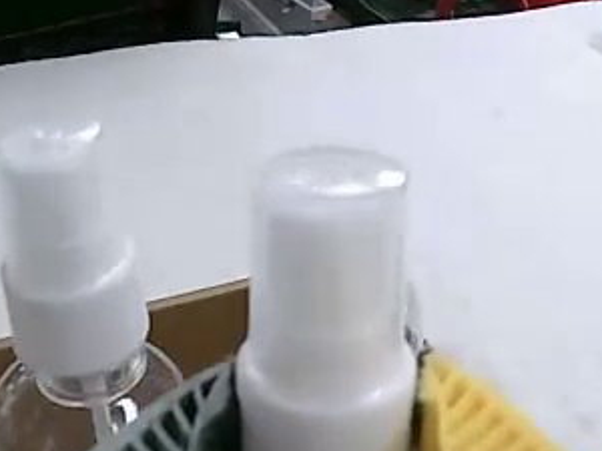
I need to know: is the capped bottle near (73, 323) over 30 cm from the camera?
No.
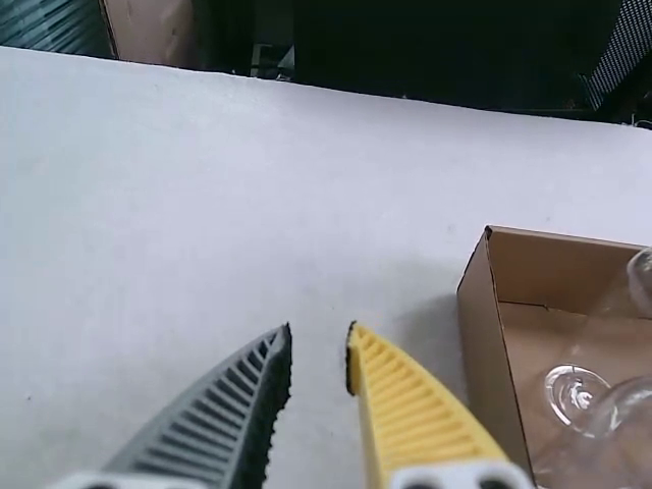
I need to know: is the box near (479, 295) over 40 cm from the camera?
No.
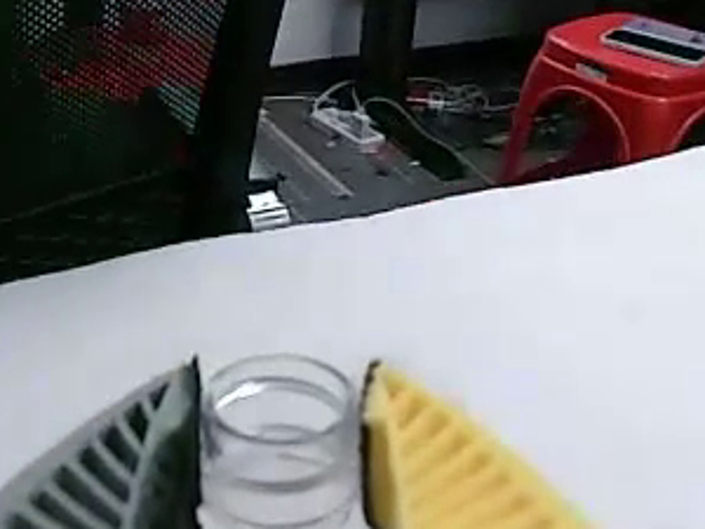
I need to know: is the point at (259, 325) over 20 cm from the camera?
Yes.
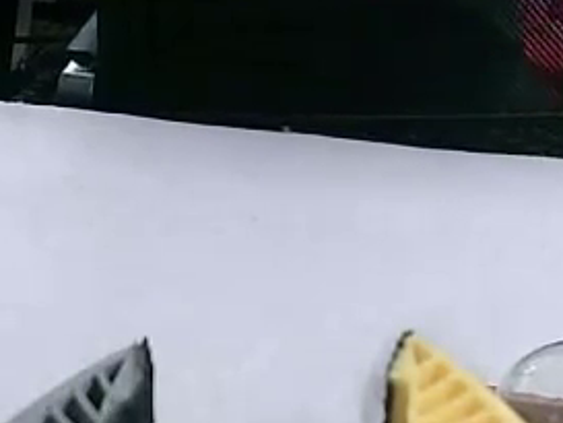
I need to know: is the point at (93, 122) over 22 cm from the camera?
Yes.
